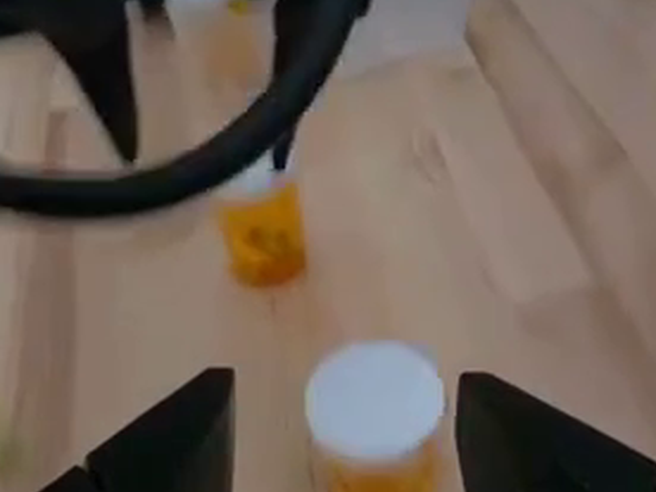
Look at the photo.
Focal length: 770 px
- The surface at (519, 471) from the surface at (559, 238), distance?
- I'd say 12.2 in.
- Ranking the surface at (559, 238) and the surface at (393, 136) by distance from the camera, which comes out farther?
- The surface at (393, 136) sits farther back.
- Tell me the distance between the camera and the surface at (305, 317).
- Looks like 14.2 in.
- Does the surface at (519, 471) lie beyond 4.9 in of the camera? Return a boolean.
- false
- Quick one: the surface at (554, 122) or the surface at (357, 314), which is farther out from the camera?
- It's the surface at (554, 122).
- Can you tell how far the surface at (272, 345) is from the camera?
- Maybe 13.8 in.
- Now find how far the surface at (357, 314) is from the surface at (272, 345).
- Straight line: 1.7 in.
